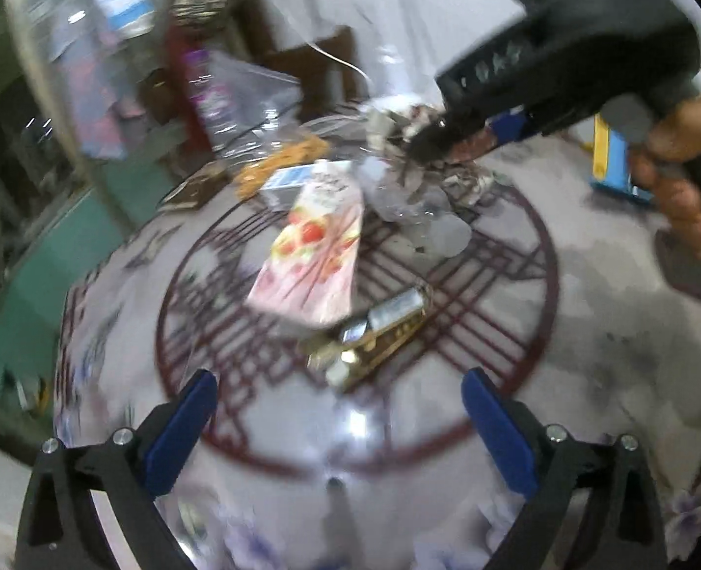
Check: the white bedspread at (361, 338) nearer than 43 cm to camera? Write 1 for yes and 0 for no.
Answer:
not found
Point (146, 80) is how far from the camera in cm? Round it. Digits only.
Answer:
61
Which sits further from the lens, point (183, 362) or the gold wrapper at (367, 335)?
Answer:
point (183, 362)
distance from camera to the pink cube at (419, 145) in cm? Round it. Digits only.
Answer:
not in the image
